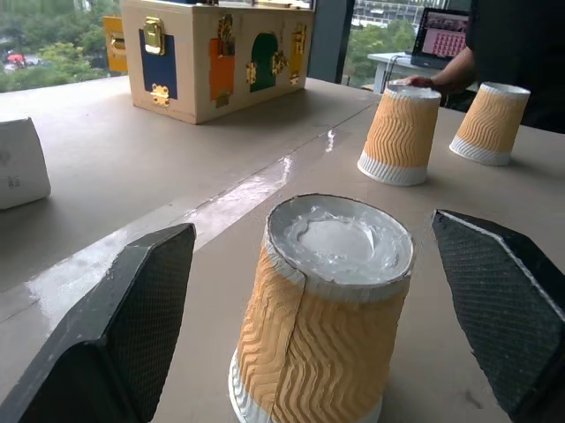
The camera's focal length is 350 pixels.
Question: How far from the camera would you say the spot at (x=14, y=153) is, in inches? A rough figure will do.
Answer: 9 inches

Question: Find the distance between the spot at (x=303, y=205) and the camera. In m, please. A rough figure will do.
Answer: 0.14 metres

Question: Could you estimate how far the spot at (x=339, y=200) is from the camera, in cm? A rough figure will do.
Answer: 14 centimetres

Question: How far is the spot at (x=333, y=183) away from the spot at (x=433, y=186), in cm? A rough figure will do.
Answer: 11 centimetres

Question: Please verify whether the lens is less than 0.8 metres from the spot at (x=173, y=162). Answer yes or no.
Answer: yes

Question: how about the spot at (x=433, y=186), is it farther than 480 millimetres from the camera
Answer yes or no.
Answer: no

